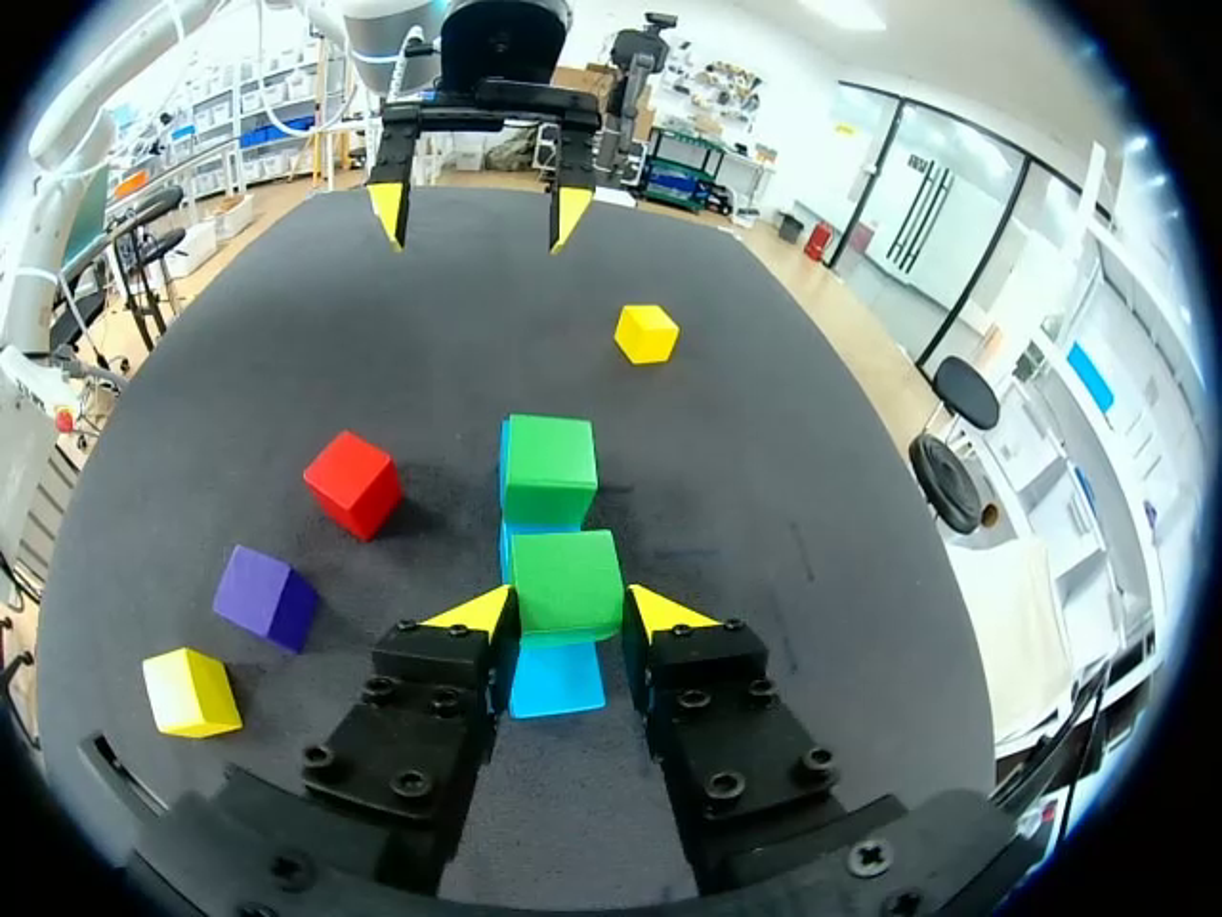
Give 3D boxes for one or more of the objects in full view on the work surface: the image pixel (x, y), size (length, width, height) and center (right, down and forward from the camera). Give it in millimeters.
1. red cube: [356, 482], [32, 31, 30], [-110, 15, 149] mm

